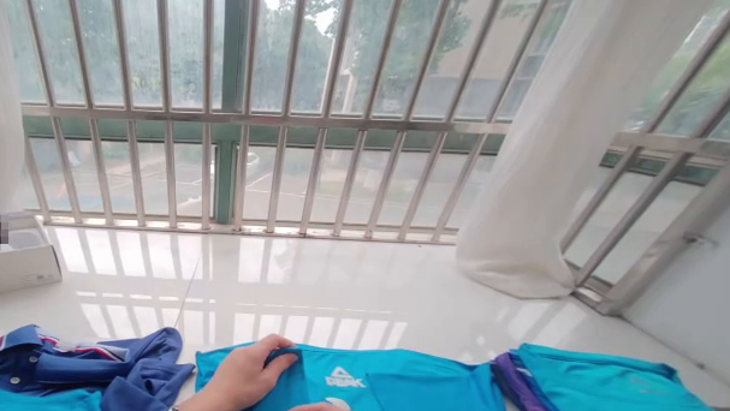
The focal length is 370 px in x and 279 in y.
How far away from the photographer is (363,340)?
142.1 cm

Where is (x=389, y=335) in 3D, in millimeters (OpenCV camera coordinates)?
(104, 646, 1441)

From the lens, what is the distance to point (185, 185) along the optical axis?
96.53 inches

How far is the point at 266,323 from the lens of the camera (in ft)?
4.301

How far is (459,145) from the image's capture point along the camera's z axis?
1.201m

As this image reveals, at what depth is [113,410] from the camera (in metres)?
0.276

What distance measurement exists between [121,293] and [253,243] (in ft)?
2.019

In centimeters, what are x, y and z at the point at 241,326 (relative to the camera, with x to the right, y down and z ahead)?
(-44.3, 59.9, 129.4)

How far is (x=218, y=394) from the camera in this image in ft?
1.006

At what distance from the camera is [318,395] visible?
1.356 ft

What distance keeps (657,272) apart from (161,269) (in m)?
1.232

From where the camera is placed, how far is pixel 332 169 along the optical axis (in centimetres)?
110.3

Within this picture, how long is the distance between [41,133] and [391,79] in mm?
928

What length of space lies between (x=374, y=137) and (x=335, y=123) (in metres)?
0.115

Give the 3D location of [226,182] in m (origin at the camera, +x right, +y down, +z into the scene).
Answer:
(-0.397, -0.101, 1.078)

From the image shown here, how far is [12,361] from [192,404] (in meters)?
0.266

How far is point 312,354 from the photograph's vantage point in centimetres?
49.9

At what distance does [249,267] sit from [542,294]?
776 millimetres
